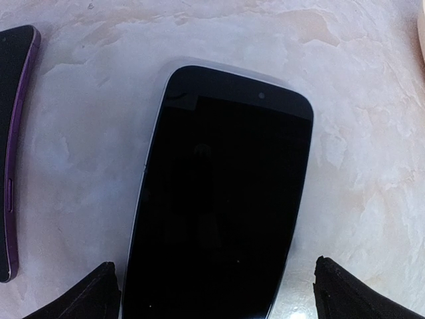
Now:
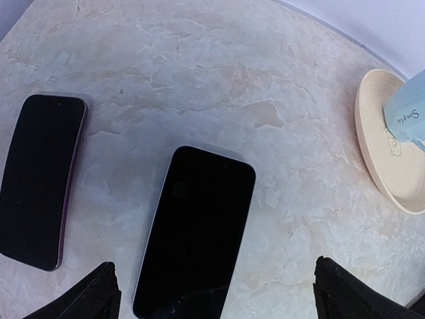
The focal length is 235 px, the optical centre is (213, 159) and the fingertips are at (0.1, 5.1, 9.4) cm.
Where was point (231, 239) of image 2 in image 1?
[278, 222]
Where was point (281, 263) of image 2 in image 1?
[347, 254]
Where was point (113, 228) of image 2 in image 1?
[79, 215]
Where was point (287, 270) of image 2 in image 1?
[354, 263]
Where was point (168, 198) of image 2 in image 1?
[161, 159]
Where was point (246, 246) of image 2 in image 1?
[299, 232]
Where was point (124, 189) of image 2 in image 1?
[91, 150]
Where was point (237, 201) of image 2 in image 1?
[287, 158]
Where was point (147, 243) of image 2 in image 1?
[131, 238]
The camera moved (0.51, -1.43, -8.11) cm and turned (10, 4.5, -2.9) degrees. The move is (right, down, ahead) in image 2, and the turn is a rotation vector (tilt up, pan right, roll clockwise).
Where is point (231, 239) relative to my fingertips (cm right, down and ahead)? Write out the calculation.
In image 1: (278, 222)
Lens distortion: small
Without the rotation = (278, 222) rotated by (-10, -4.5, 2.9) degrees = (258, 270)
Parallax in y = 270 - 239 = 31 px
Pixels from centre = 270 - 159 = 111 px
Depth = (focal length * move down - pixels from centre * move ahead) / parallax = (235 * (-1.43) - 111 * (-8.11)) / 31 = (-336.05 - (-900.21)) / 31 = 564.16 / 31 = 18.2 cm
Right of the camera ≈ 1.5 cm
Down from the camera ≈ 6.4 cm
From the fingertips = (right, down, depth) - fingertips = (1.5, 6.4, 18.2) - (0.1, 5.1, 9.4) = (1.4, 1.3, 8.8) cm
If I closed now, would that point be between the fingertips? no
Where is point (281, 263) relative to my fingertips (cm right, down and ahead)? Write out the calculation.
In image 1: (347, 254)
Lens distortion: too large to triangulate
Depth by eye ≈ 18.7 cm
Right of the camera ≈ 6.0 cm
Down from the camera ≈ 9.1 cm
From the fingertips = (right, down, depth) - fingertips = (6.0, 9.1, 18.7) - (0.1, 5.1, 9.4) = (5.9, 4.0, 9.3) cm
If I closed now, would that point be between the fingertips? no
